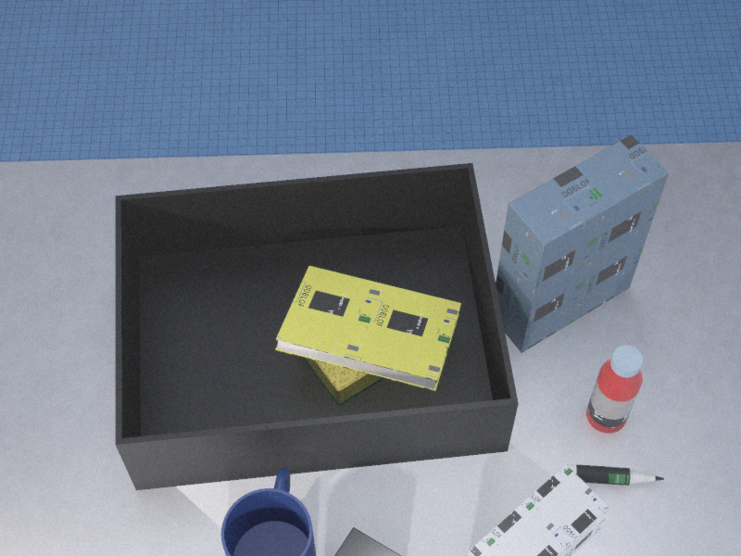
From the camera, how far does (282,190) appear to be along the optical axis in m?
1.368

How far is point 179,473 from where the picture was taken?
127.4 centimetres

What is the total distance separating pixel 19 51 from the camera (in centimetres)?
248.7

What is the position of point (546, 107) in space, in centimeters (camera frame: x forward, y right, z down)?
(240.3, 34.5, -33.4)

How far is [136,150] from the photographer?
2.354 metres

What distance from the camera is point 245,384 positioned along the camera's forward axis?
136.2 cm

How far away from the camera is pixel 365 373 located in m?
1.326

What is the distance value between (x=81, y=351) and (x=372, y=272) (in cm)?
34.7

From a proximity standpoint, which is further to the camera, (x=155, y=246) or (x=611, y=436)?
(x=155, y=246)

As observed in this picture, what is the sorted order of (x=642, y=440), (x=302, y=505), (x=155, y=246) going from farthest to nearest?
1. (x=155, y=246)
2. (x=642, y=440)
3. (x=302, y=505)

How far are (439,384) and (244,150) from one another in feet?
3.621

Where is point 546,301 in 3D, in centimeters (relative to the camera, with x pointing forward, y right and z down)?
(130.6, 18.8, 2.5)

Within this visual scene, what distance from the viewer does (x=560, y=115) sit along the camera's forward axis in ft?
7.852

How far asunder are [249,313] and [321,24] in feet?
4.092

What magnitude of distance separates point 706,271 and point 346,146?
1.046 meters

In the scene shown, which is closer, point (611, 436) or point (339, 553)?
point (339, 553)

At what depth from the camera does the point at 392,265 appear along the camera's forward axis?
1.442 metres
